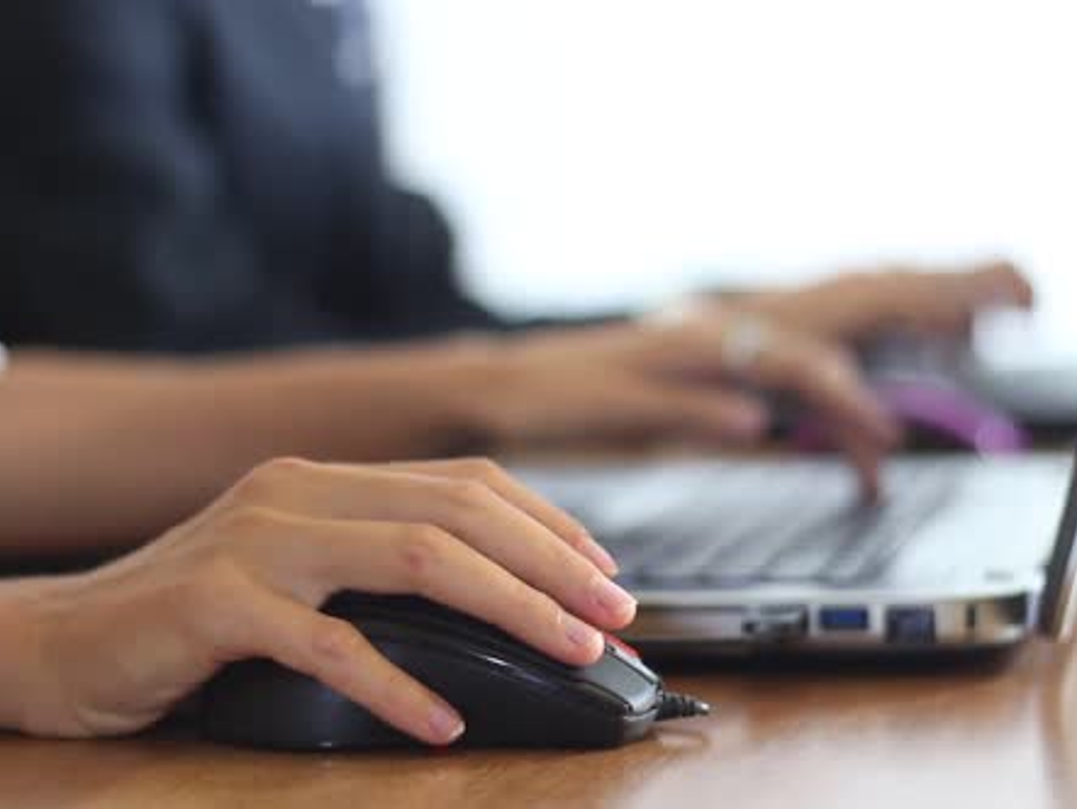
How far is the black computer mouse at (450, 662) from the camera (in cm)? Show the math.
Edges: (195, 700), (708, 703)
Real size ~ 11.7 cm
Size in pixels = sqrt((708 - 195)**2 + (703 - 700)**2) = 513 px
Focal length ~ 3300 px
Depth = focal length * real size / size in pixels = 3300 * 11.7 / 513 = 75.3 cm
